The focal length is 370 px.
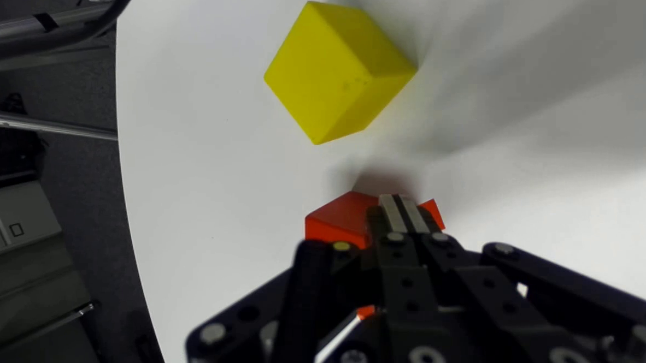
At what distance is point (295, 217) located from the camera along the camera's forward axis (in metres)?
0.29

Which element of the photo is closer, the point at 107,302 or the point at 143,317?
the point at 143,317

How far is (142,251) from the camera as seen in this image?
47.6 cm

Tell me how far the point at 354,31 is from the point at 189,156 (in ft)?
0.75

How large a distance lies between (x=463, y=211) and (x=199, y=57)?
9.35 inches

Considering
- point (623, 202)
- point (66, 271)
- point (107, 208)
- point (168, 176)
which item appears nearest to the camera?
point (623, 202)

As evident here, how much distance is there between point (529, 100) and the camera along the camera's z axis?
173 mm

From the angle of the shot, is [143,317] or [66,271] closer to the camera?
[143,317]

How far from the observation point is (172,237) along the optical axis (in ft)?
1.37

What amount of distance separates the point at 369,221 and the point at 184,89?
9.87 inches

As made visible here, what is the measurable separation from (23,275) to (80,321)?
644mm

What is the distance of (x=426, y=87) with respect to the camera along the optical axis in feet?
0.66

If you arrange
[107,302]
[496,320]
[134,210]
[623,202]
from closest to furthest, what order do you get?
[496,320] → [623,202] → [134,210] → [107,302]

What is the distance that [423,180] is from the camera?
217 mm

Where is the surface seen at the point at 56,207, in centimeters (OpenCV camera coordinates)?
(-209.3, 20.5, 294.0)

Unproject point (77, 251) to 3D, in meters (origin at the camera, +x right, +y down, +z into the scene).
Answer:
(-1.907, 0.547, 2.917)

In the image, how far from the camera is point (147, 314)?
2427 mm

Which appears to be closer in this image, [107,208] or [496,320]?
[496,320]

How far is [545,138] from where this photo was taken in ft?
0.57

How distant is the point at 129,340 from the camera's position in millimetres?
2761

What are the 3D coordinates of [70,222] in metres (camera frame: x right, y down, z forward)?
(-1.910, 0.310, 2.840)

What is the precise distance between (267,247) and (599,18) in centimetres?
26.3

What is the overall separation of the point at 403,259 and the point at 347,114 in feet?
0.30
